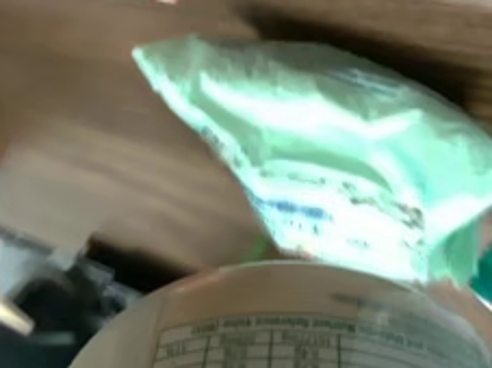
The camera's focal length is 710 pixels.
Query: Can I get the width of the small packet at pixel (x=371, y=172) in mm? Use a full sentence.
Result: The small packet at pixel (x=371, y=172) is roughly 61 mm across.
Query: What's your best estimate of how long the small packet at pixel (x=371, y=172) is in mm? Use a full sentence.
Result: Lengthwise, the small packet at pixel (x=371, y=172) comes in at around 116 mm.
